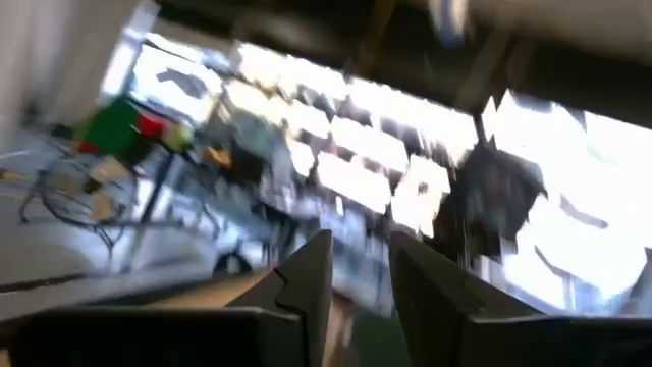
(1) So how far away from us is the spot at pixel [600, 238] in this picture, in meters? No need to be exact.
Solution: Somewhere near 2.94 m.
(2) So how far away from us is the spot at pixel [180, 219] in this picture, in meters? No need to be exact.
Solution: Somewhere near 3.42 m.
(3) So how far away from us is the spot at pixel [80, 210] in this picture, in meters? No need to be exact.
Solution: Somewhere near 2.26 m.
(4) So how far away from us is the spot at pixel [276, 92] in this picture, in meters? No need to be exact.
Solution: Somewhere near 3.70 m.
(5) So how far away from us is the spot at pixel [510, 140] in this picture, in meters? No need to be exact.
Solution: Somewhere near 3.15 m.
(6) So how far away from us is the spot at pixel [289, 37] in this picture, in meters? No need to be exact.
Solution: Somewhere near 3.68 m.
